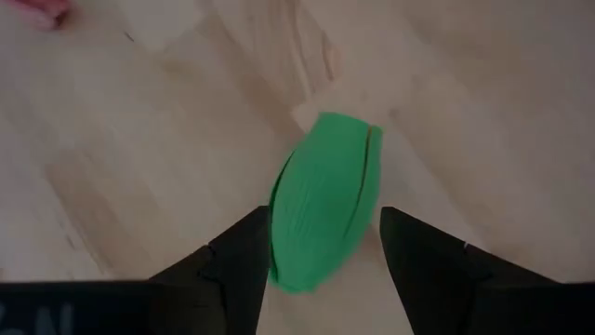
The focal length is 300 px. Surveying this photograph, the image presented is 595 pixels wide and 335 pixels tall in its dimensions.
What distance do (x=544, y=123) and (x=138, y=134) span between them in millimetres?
246

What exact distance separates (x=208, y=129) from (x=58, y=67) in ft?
0.343

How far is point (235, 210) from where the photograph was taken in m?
0.178

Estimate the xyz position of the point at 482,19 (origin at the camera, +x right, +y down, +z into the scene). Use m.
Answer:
(0.114, -0.094, 0.186)

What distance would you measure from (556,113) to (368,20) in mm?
128

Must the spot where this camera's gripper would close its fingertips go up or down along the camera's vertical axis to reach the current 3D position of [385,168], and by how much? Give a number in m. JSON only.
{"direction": "up", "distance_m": 0.020}

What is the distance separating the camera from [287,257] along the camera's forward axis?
0.141 meters

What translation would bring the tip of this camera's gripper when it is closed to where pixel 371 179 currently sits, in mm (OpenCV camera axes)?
(24, -15, 32)

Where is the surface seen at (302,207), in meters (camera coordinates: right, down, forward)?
(0.001, 0.017, 0.140)

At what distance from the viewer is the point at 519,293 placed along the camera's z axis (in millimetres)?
49

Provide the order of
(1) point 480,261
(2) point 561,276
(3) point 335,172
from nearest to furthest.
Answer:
1. (1) point 480,261
2. (3) point 335,172
3. (2) point 561,276

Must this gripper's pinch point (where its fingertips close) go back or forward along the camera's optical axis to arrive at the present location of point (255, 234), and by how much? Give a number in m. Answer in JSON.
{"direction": "back", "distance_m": 0.029}

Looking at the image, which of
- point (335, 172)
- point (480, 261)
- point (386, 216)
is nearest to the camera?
point (480, 261)

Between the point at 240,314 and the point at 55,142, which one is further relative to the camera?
the point at 55,142

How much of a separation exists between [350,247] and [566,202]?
0.139m

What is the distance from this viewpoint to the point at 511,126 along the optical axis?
7.10 inches

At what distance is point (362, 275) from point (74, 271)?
170 millimetres

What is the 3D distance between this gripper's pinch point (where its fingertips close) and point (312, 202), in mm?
31

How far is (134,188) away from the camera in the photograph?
18.0 centimetres

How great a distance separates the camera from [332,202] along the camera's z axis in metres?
0.139

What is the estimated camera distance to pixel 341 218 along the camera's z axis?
139mm

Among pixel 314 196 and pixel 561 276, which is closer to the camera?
pixel 314 196

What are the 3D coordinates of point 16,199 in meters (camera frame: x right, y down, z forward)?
(-0.172, 0.018, 0.181)

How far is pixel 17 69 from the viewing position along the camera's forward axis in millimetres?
187

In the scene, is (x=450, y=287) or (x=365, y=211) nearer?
(x=450, y=287)

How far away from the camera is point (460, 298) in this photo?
2.49 inches
